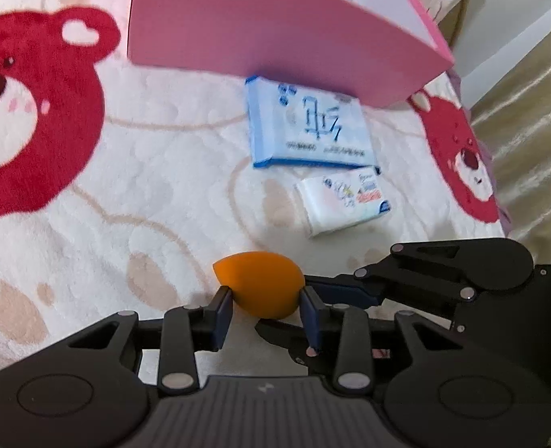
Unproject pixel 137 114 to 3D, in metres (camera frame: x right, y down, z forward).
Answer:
(-0.100, -0.080, 0.194)

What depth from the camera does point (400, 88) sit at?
27.5 centimetres

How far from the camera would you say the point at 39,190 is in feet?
0.485

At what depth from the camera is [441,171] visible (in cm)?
34.0

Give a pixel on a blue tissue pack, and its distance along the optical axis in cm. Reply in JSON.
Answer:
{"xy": [309, 128], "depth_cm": 24.2}

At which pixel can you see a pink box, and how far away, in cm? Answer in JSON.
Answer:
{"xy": [261, 36], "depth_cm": 19.8}

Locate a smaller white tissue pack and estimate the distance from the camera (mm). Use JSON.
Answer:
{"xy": [346, 202], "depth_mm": 225}

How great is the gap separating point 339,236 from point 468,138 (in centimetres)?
34.5

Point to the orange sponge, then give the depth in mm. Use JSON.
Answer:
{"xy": [261, 287], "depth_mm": 139}

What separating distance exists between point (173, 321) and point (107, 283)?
3.66 inches

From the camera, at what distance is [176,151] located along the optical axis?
7.85 inches

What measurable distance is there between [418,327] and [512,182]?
32.42 inches

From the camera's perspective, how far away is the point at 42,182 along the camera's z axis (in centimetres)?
15.0

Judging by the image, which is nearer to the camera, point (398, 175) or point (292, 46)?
point (292, 46)

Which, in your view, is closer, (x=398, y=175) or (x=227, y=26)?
(x=227, y=26)

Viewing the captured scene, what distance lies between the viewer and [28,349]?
11.9cm

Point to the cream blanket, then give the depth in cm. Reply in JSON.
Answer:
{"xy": [99, 237], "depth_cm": 16.0}

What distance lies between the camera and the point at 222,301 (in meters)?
0.120

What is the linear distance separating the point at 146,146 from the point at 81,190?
0.178ft

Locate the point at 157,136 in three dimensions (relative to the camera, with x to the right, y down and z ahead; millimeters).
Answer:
(-83, -62, 196)

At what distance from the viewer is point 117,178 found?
0.574 feet

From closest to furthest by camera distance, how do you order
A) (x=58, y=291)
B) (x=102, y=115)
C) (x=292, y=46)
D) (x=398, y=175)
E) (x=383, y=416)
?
(x=383, y=416)
(x=58, y=291)
(x=102, y=115)
(x=292, y=46)
(x=398, y=175)
